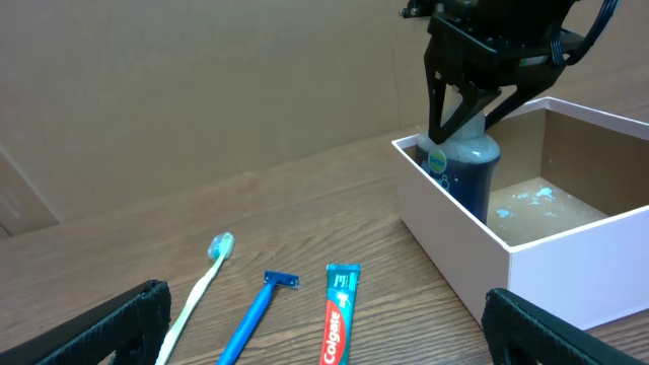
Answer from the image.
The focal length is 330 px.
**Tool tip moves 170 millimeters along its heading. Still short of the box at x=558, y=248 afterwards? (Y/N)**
N

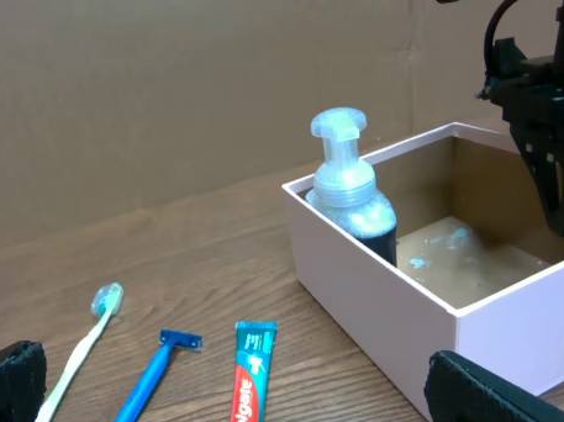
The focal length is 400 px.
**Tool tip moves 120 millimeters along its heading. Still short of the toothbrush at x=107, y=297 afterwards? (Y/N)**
Y

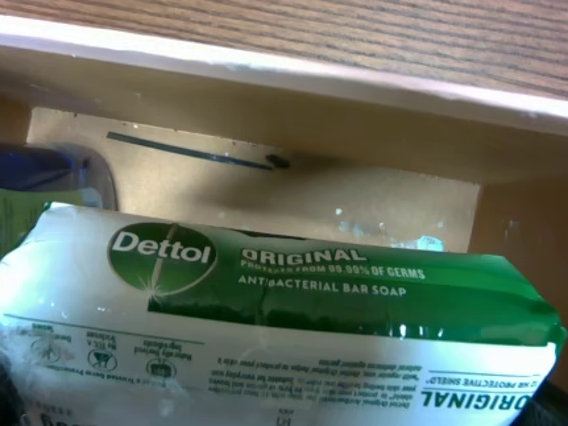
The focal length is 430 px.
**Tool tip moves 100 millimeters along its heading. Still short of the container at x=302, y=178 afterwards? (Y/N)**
N

